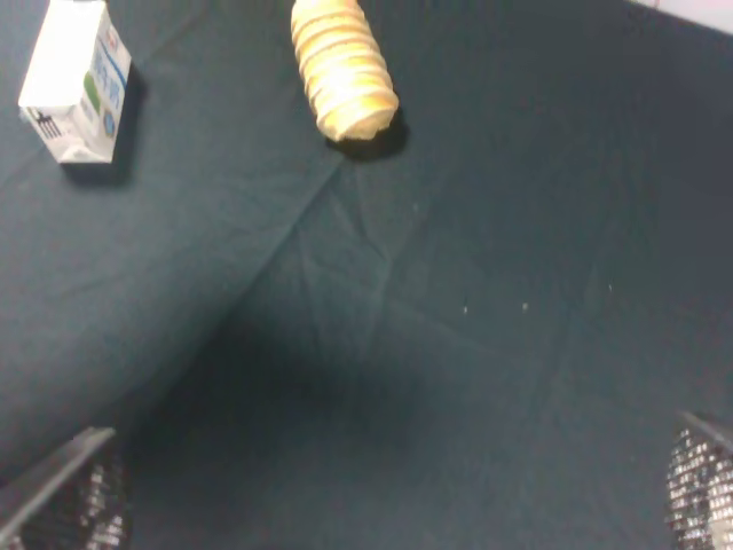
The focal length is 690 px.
Tell me how far into the scene the spot at pixel (669,183) sits, measured from the camera. Report lengths in centimetres.

52.2

How far into the scene is the spot at pixel (214,253), counting from the camera, in centimetres?

48.8

I'd like to know how much farther the spot at pixel (458,85) is than the spot at pixel (664,429) from where the camera is. Report lengths in centimetres.

15.0

